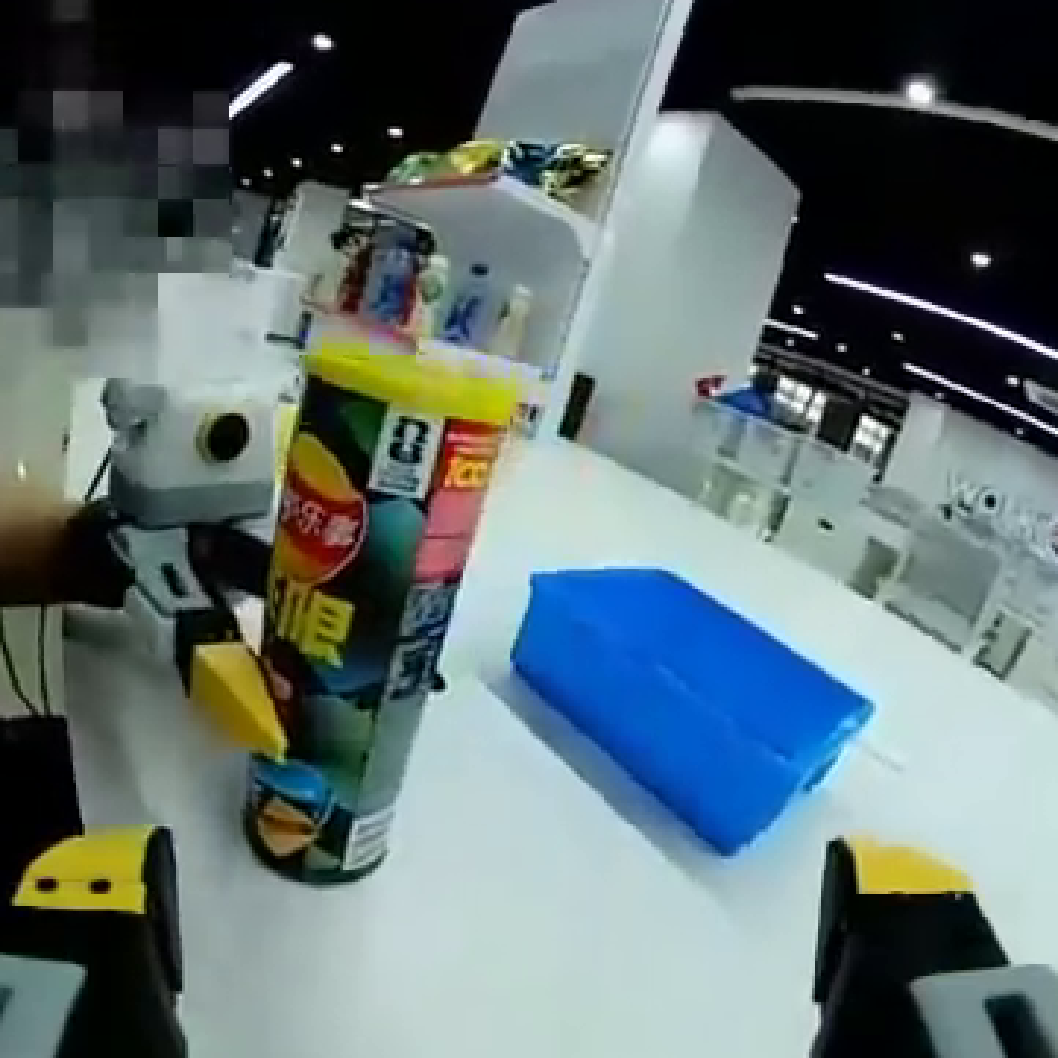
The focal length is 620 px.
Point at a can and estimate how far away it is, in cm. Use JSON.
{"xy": [394, 452], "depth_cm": 16.4}
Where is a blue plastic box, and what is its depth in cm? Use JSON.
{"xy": [719, 719], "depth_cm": 31.7}
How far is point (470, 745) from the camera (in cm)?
35.7
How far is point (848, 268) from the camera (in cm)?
442.1
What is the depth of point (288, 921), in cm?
20.7
